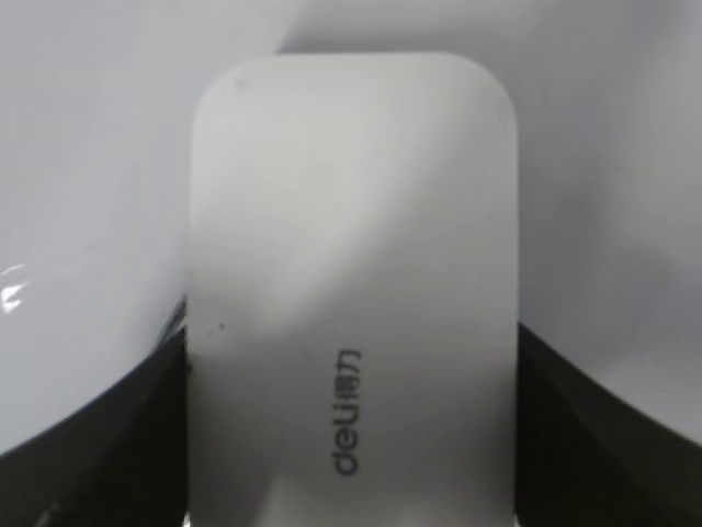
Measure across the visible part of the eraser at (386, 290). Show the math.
Actual span ≈ 6.0 cm
Endpoints: (189, 290), (517, 290)
Span in pixels = 517 - 189 = 328 px
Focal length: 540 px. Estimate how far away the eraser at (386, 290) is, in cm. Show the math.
Distance from the camera = focal length * actual span / span in pixels = 540 * 6.0 / 328 = 9.9 cm
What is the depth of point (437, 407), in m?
0.096
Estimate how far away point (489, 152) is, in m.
0.096
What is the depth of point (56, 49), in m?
0.153
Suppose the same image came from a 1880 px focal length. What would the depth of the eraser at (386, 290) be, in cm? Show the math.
Distance from the camera = focal length * actual span / span in pixels = 1880 * 6.0 / 328 = 34.4 cm
